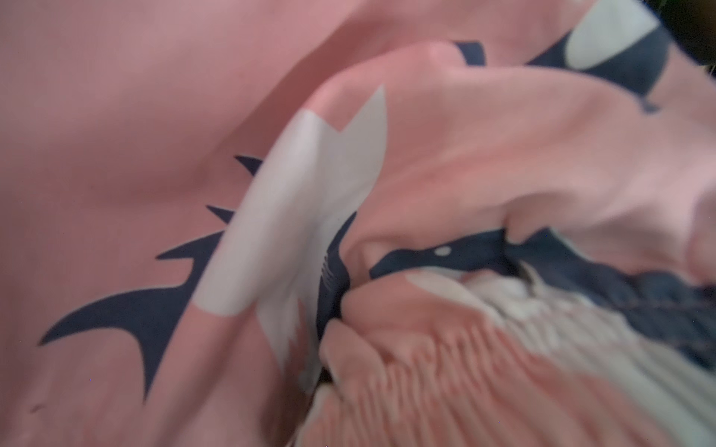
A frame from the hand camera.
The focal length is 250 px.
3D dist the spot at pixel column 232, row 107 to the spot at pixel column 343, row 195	39 mm
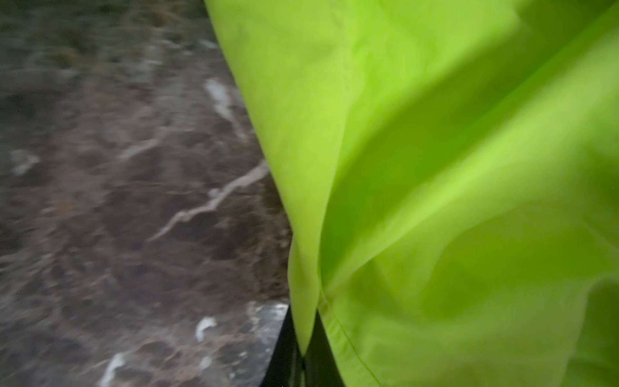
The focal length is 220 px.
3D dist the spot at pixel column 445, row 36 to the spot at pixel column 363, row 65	36 mm
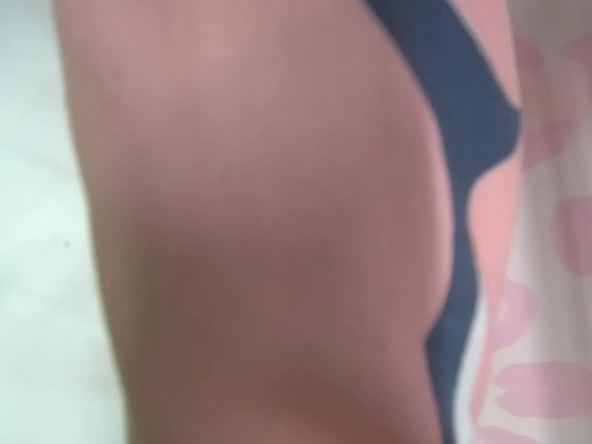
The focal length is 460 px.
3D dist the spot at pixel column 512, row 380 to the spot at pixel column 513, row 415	18 mm
